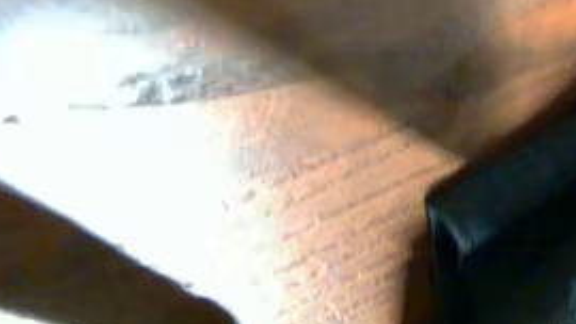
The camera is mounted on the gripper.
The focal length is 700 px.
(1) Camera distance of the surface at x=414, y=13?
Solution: 78 millimeters.
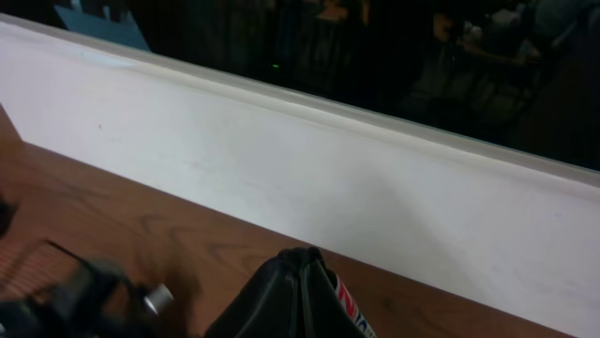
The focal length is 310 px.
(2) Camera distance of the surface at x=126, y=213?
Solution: 786 millimeters.
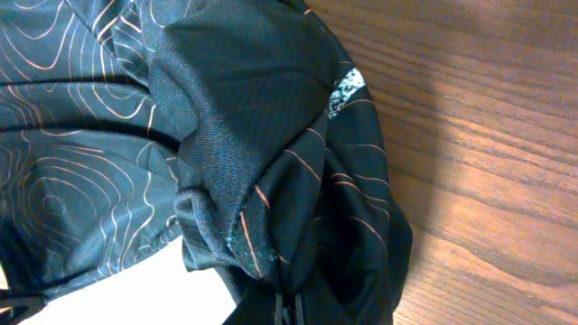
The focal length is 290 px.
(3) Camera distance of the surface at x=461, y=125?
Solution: 164 millimeters.
